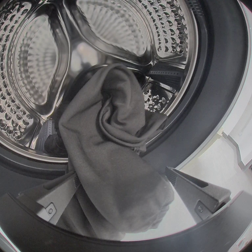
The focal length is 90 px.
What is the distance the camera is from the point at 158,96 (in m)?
0.280

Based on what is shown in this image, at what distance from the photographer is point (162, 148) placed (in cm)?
13.5

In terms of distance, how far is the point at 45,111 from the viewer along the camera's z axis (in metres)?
0.220

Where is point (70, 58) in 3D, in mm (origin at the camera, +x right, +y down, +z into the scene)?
(-143, -176, 158)

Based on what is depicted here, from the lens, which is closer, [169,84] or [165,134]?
[165,134]

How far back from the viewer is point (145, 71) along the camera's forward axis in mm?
296

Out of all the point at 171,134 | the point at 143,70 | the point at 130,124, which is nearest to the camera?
the point at 130,124

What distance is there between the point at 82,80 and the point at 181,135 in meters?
0.269

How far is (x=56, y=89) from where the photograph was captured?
0.639 ft

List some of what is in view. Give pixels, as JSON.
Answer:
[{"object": "garment", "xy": [113, 157]}, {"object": "steel drum", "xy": [31, 65]}]

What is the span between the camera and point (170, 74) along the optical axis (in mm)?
190

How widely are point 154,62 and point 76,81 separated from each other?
0.286 metres

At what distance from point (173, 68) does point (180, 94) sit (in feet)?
0.428

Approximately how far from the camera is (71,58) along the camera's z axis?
0.158 meters

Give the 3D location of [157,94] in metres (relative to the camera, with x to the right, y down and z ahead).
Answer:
(0.112, -0.114, 0.288)

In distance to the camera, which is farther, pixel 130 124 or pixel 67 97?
pixel 67 97

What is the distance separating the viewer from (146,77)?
319 mm

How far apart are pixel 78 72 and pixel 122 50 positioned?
149mm
